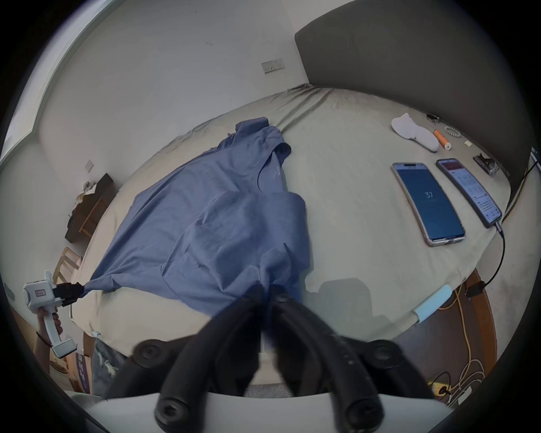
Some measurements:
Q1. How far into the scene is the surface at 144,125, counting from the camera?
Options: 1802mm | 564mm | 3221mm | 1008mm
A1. 1008mm

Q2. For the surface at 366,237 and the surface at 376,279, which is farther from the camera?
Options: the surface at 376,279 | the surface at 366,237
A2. the surface at 366,237

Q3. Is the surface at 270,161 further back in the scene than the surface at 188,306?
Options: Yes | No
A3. Yes

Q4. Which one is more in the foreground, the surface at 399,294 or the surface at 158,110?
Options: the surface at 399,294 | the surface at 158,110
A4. the surface at 399,294

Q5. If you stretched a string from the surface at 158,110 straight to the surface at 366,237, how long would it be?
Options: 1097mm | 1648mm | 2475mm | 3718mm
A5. 1648mm

